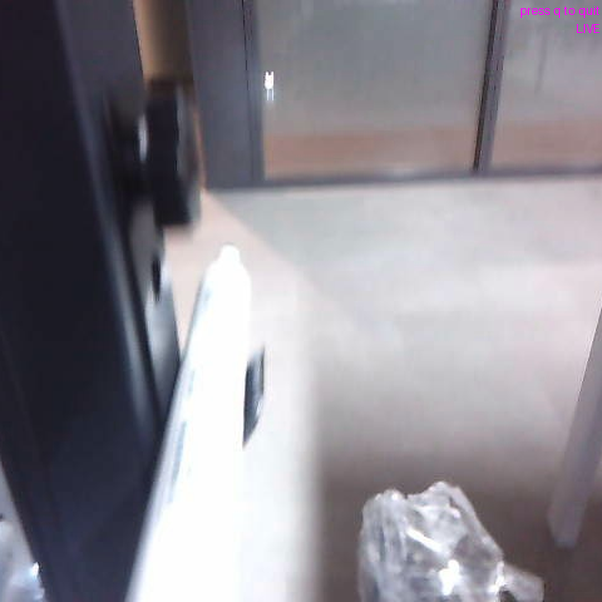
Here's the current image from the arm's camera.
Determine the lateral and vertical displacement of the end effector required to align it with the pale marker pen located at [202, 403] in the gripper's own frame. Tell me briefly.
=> Translate 1 millimetre right and 7 millimetres up.
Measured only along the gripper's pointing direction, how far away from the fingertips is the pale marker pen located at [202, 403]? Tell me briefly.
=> I'd say 21 millimetres.
